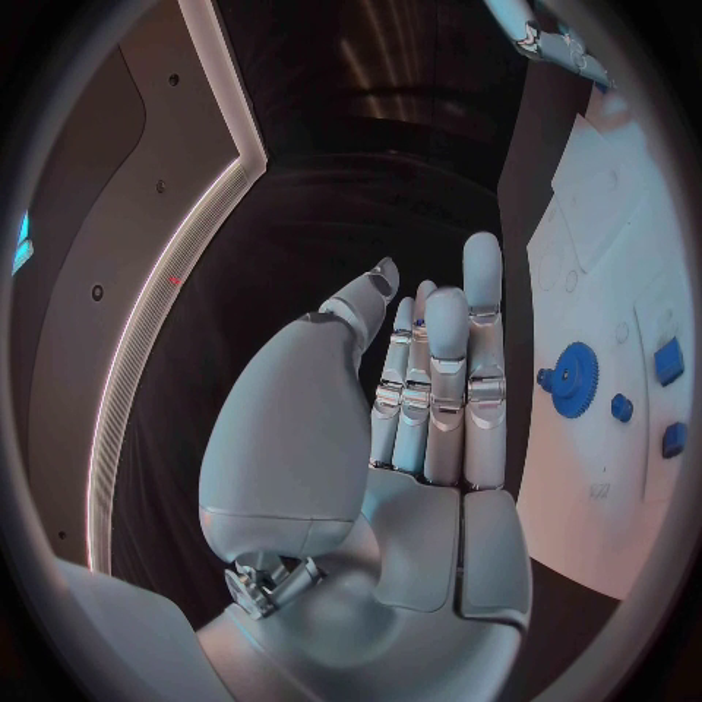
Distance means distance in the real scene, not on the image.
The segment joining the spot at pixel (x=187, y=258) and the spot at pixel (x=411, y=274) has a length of 128.6 cm.
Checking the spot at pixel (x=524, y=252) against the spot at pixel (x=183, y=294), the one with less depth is the spot at pixel (x=524, y=252).
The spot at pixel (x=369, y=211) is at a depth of 86.2 cm.
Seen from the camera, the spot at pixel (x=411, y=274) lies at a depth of 72.3 cm.
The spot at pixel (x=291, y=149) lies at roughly 112.4 cm from the camera.
